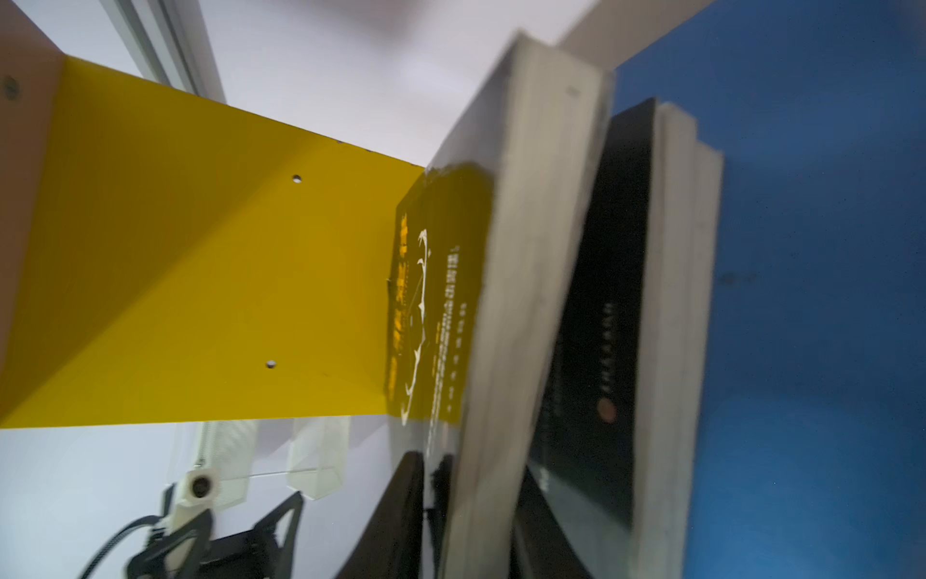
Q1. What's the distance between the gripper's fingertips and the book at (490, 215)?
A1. 0.071 metres

